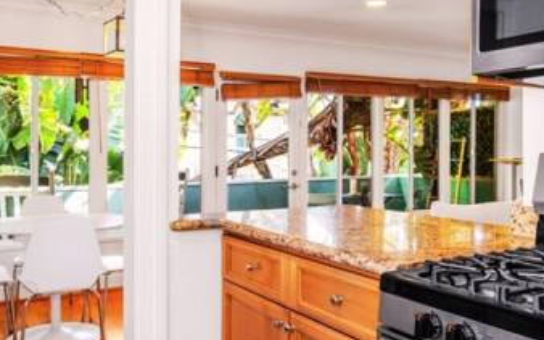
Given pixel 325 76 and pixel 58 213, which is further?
pixel 325 76

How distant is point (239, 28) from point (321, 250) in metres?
3.97

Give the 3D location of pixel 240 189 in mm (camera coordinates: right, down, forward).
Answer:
(-341, 193, 5892)

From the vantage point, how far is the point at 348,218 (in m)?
2.41

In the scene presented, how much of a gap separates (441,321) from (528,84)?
30.6 inches

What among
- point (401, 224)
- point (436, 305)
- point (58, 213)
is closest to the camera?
point (436, 305)

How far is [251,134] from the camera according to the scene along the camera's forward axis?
5746 mm

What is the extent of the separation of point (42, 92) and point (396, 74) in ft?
12.5

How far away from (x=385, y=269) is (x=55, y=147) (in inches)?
153

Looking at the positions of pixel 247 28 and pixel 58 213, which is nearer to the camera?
pixel 58 213

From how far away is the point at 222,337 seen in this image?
2.30 metres

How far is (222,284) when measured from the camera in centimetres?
230

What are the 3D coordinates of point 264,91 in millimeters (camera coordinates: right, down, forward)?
(-86, -761, 5487)

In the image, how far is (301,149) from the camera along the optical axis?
19.1ft

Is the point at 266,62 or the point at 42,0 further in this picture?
the point at 266,62

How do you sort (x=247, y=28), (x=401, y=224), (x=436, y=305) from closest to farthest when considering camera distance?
(x=436, y=305), (x=401, y=224), (x=247, y=28)

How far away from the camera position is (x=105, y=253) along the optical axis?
4.91 metres

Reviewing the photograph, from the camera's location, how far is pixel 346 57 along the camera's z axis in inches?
239

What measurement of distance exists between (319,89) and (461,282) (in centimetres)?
468

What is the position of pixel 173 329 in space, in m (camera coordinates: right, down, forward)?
(-0.39, 0.62, 2.24)

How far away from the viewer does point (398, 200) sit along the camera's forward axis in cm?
678

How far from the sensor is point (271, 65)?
557cm

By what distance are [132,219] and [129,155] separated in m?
0.25
